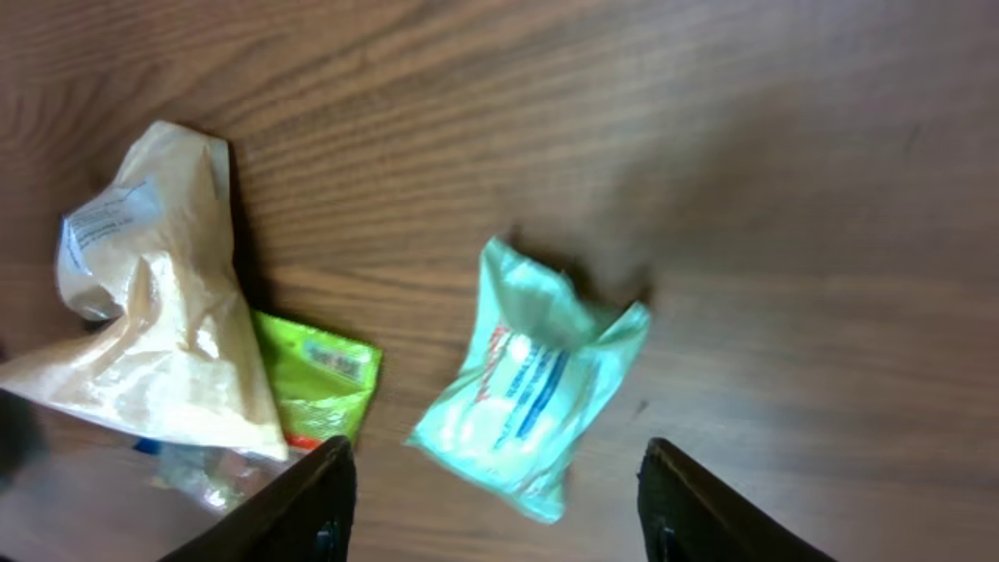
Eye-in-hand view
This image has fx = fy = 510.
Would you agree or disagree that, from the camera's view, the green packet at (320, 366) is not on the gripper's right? Agree
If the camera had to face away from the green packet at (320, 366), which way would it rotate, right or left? Right
